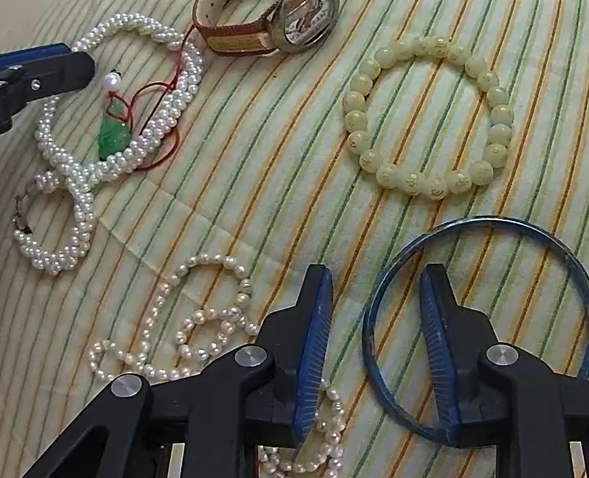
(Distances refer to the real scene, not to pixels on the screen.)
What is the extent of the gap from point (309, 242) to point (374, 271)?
0.071 feet

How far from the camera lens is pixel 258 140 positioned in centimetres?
14.0

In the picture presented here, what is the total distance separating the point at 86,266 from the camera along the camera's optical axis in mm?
147

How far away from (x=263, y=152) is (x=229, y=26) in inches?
1.91

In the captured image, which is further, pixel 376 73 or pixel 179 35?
pixel 179 35

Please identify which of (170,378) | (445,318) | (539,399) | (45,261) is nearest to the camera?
(539,399)

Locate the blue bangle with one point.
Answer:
(585, 294)

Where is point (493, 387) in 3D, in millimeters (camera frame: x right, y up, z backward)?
(37, -31, -72)

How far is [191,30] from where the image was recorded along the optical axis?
0.510 ft

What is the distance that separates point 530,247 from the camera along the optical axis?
0.357ft

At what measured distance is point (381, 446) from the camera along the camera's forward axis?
10.8 cm

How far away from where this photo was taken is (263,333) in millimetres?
93

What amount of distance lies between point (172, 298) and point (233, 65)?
0.089 m

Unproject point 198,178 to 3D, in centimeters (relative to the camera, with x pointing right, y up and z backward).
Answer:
(-3.4, 2.0, -14.3)

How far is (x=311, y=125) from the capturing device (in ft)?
0.447

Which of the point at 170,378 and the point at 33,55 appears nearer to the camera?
the point at 170,378

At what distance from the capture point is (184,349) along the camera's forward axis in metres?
0.129
